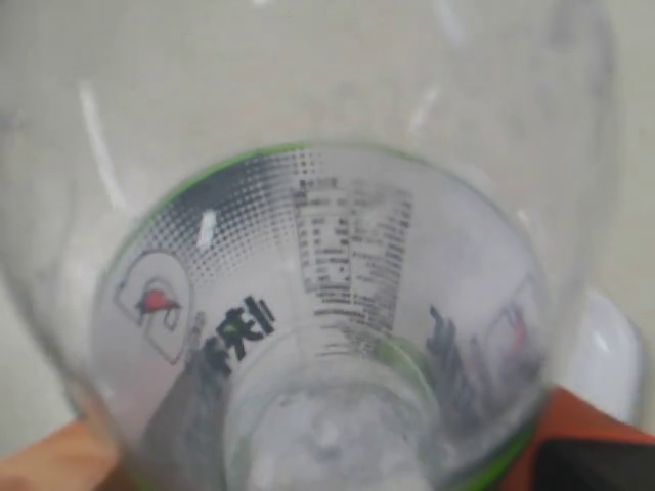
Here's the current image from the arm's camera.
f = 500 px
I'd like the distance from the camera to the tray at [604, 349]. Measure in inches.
about 11.7 inches
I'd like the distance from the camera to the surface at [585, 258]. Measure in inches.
about 13.1 inches
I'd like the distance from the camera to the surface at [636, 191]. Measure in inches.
about 14.0 inches
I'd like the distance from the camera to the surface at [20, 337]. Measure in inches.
about 14.4 inches
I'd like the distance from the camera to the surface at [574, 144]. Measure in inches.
about 14.9 inches
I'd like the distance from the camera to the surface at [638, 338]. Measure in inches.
about 11.8 inches
